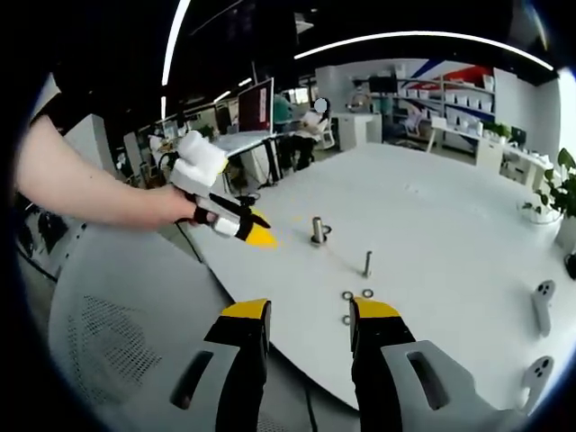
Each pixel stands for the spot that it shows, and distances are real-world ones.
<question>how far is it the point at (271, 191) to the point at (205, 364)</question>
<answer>roughly 64.7 centimeters</answer>
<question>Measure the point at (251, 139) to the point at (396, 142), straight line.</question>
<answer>roughly 390.6 centimeters</answer>
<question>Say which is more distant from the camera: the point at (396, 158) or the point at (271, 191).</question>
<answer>the point at (396, 158)</answer>
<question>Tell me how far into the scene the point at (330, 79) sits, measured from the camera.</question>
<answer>roughly 448.8 centimeters</answer>
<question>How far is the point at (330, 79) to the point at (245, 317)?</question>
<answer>roughly 604.3 centimeters</answer>
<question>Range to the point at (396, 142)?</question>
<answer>roughly 361.1 centimeters</answer>
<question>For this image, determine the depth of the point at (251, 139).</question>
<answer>roughly 71.9 centimeters</answer>
